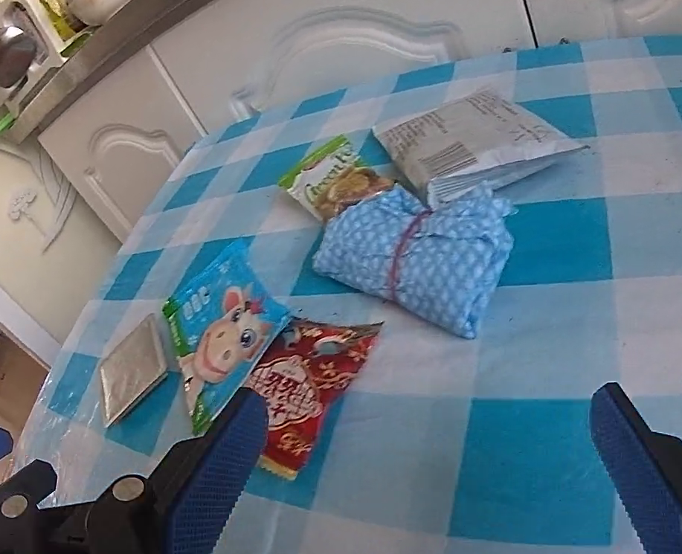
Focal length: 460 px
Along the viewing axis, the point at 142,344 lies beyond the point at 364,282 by 2.5 inches.
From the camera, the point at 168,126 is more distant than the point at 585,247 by 15.1 inches.
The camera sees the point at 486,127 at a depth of 9.7 inches.
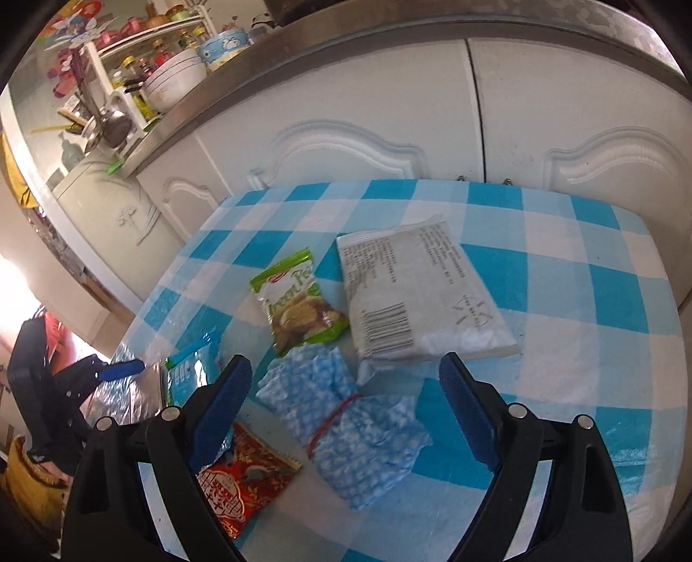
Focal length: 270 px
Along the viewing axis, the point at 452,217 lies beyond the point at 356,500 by 5.0 inches.
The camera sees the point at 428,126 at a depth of 8.9 inches.
